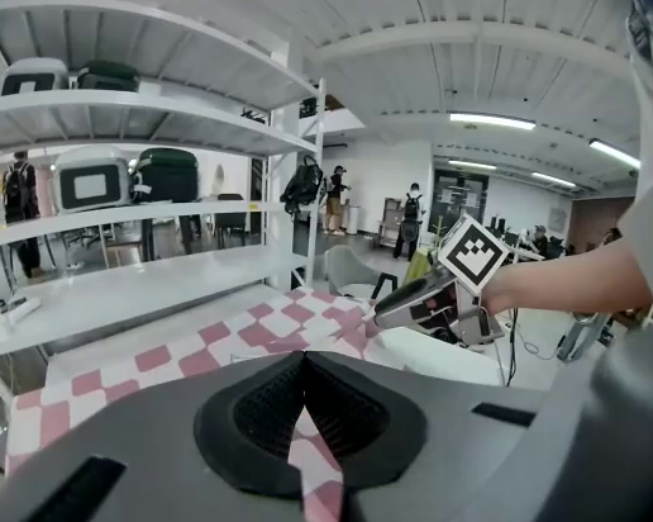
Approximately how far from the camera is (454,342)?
1326 mm

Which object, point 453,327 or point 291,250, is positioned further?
point 291,250

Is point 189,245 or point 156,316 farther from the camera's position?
point 189,245

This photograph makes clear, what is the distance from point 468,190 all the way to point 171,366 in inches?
253.91

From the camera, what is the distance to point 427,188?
3998 mm

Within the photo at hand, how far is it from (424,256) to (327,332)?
1469 mm

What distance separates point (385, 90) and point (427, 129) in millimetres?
1540

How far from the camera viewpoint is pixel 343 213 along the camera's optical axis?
4.803m

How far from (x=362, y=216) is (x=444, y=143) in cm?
269.8

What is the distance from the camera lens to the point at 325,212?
4868 millimetres

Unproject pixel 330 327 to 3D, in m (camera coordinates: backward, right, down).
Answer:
(-0.456, 0.013, 0.163)

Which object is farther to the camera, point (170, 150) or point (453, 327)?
point (170, 150)

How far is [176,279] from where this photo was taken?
829 millimetres

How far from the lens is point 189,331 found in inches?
41.67

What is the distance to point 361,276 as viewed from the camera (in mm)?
1315

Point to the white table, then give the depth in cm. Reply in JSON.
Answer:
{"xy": [441, 364], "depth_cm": 36.1}

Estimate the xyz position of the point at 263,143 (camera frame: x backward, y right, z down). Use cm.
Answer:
(-112.1, -40.9, -79.9)

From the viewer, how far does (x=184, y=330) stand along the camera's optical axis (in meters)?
1.059
